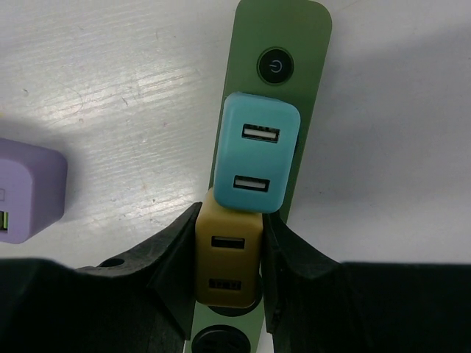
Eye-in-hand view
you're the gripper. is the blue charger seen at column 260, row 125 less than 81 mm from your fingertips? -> Yep.
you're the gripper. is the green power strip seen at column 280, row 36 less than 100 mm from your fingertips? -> Yep.
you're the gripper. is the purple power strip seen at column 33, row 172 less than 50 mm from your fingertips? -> Nope.
